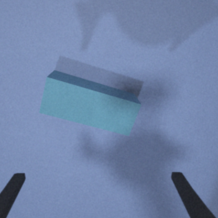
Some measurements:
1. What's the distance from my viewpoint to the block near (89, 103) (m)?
0.220 m
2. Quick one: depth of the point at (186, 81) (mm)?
264 mm
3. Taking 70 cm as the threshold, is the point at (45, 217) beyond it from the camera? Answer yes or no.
No
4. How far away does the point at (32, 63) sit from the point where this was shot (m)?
0.241 m
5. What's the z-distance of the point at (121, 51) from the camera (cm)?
24.3 cm
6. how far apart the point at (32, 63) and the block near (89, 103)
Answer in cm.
9.2 cm
